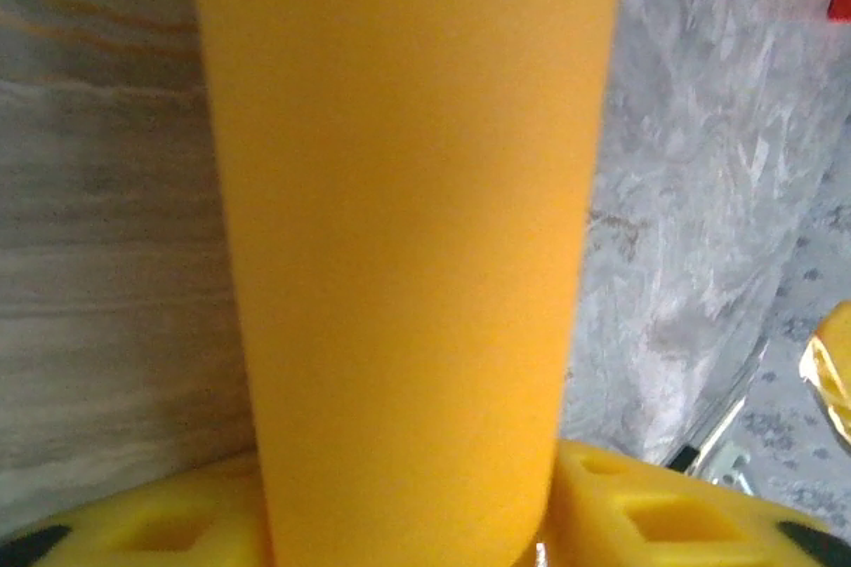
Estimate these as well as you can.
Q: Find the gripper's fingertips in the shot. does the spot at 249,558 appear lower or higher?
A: The spot at 249,558 is lower in the shot.
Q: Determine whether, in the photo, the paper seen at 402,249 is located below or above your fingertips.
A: In the photo, the paper seen at 402,249 is above the fingertips.
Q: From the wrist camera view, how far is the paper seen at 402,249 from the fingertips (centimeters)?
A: It's 5.7cm.
